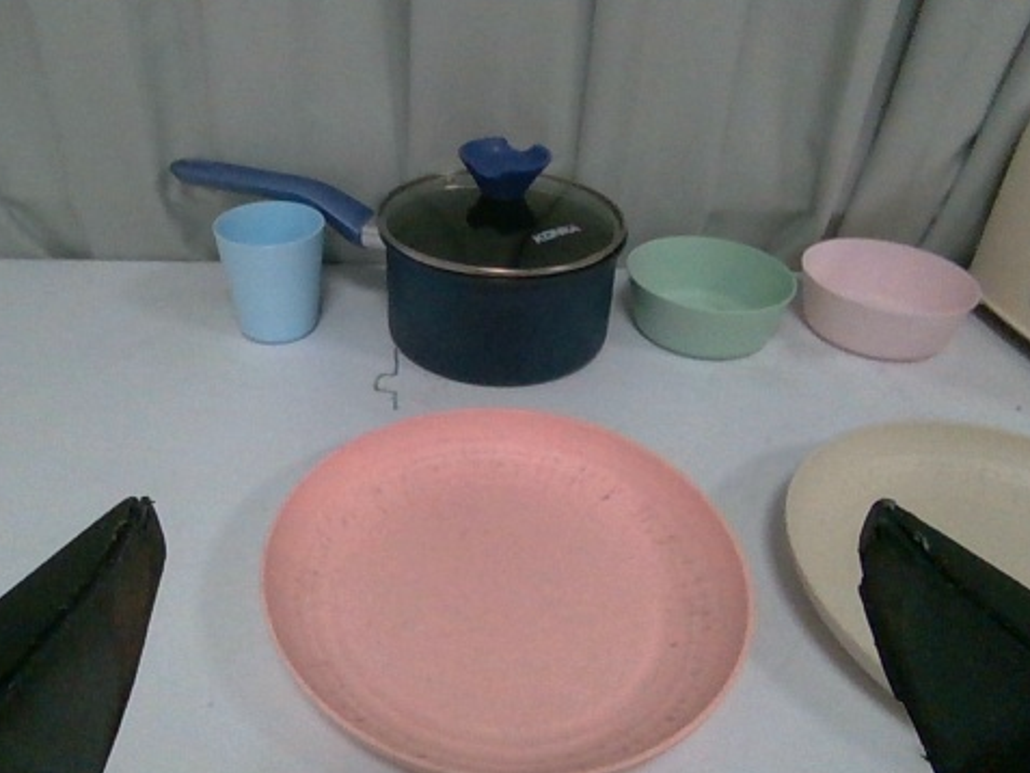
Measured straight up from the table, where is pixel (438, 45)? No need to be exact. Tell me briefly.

It's 8 inches up.

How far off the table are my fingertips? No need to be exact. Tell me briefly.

I'd estimate 11 inches.

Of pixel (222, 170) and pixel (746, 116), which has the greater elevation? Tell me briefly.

It's pixel (746, 116).

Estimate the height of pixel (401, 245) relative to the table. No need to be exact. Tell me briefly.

It's 4 inches up.

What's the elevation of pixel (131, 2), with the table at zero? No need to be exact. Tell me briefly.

It's 9 inches up.

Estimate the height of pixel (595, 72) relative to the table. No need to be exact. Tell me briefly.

Its height is 7 inches.

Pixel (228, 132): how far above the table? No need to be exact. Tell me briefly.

It's 5 inches up.

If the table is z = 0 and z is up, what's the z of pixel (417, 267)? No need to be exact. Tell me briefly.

Its height is 3 inches.

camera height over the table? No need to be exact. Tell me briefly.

It's 14 inches up.

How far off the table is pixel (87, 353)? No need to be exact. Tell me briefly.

It's 0 inches up.

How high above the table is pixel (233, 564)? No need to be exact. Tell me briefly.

Its height is 0 inches.

